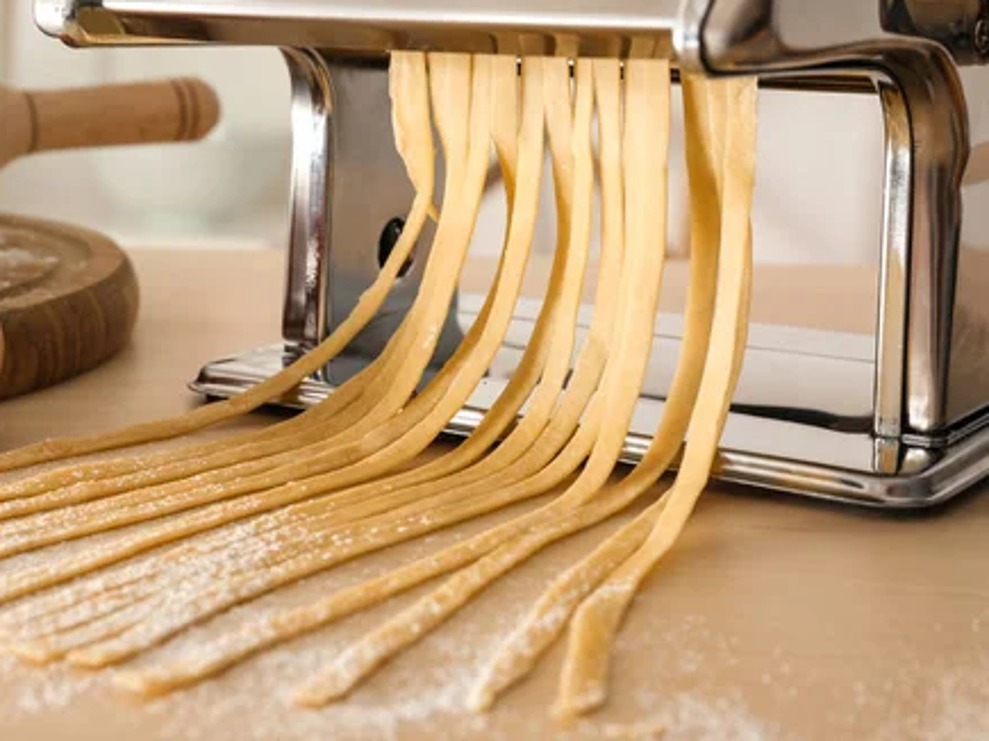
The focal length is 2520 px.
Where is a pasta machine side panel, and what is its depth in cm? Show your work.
Pixel: (346, 207)
Edge pixels: (335, 57), (358, 369)
Size in pixels = √((358 - 335)² + (369 - 57)²) = 313 px
Physical size ≈ 8.0 cm
Distance from the camera = focal length × physical size / size in pixels = 2520 × 8.0 / 313 = 64.4 cm
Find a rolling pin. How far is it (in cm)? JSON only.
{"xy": [37, 112], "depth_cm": 86.7}
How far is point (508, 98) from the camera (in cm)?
59.6
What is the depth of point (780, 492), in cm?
56.7
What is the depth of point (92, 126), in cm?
88.0
